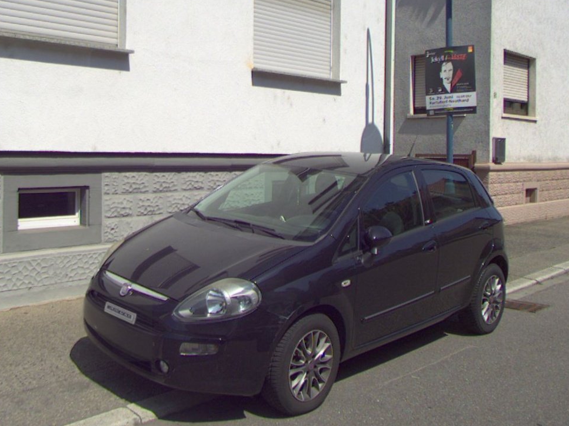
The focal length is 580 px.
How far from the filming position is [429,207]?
4.88m

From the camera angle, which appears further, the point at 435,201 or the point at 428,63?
the point at 428,63

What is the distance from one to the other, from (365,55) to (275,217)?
3.99 meters

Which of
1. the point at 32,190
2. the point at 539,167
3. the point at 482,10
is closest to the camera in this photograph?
the point at 32,190

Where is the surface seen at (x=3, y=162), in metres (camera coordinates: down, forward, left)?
(-0.41, 4.79, 2.45)

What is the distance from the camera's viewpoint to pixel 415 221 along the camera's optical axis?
4.74 meters

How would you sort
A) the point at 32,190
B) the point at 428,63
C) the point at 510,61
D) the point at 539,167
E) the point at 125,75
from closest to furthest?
the point at 32,190 < the point at 125,75 < the point at 428,63 < the point at 510,61 < the point at 539,167

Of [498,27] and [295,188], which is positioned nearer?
[295,188]

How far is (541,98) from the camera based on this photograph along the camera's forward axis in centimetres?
1404

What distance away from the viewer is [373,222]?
4.95m

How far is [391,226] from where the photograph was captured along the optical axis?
4905 mm

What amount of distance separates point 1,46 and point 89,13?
1.05m

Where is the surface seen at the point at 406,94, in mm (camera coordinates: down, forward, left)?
(-2564, 13496, -2678)

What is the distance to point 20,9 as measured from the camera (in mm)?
4845

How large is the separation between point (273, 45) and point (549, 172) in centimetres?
937

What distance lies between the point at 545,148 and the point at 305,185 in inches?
411

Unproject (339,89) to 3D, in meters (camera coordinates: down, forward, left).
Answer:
(-1.67, 8.27, -0.74)

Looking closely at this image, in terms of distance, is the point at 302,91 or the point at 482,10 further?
the point at 482,10

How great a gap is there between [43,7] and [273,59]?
3.17 meters

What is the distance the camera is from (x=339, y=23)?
8247 millimetres

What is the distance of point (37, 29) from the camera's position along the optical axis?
5.00 meters

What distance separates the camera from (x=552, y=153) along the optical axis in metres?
14.7

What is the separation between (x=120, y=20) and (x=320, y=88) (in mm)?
3161
